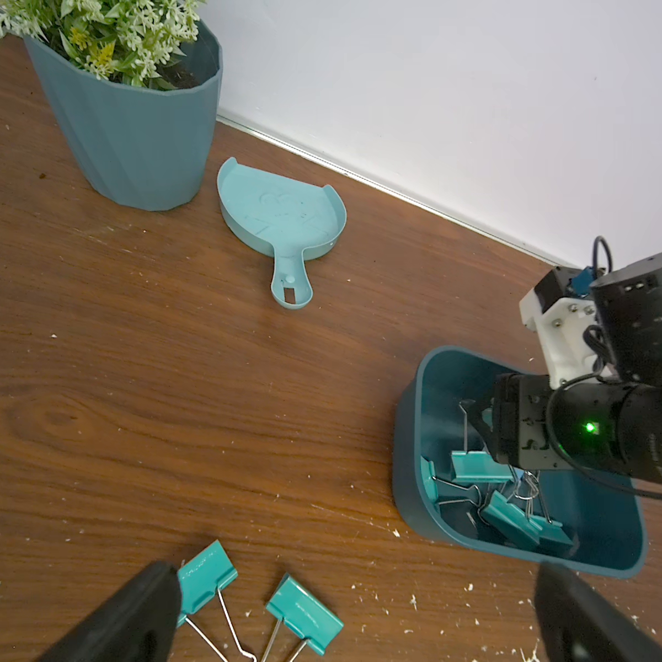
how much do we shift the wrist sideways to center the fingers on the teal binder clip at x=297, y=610 Left: 1.5 inches
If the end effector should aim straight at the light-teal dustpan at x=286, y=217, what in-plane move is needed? Left: 2.9 inches, then up: 1.0 inches
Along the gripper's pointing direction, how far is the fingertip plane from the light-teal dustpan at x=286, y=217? 15.3 inches
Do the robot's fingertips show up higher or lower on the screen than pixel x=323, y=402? Lower
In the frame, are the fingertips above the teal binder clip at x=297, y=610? Yes
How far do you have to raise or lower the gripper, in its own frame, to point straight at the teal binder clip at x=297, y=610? Down: 7.2 inches
